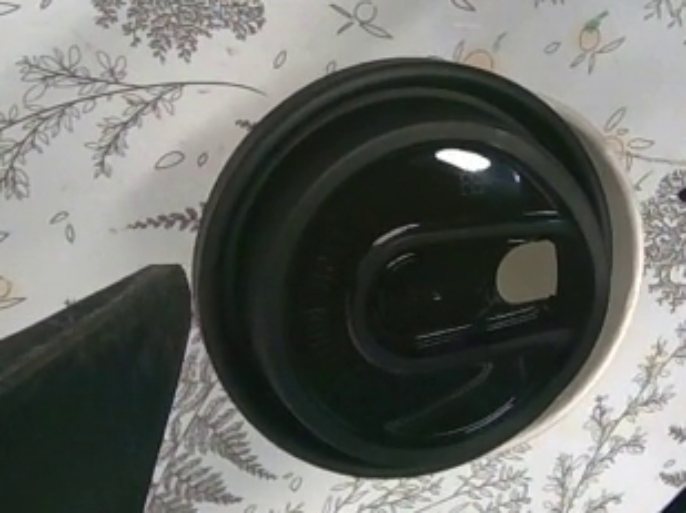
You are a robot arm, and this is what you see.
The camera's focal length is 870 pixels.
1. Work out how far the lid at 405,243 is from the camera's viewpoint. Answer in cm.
16.1 cm
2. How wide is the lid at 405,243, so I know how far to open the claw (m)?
0.081 m
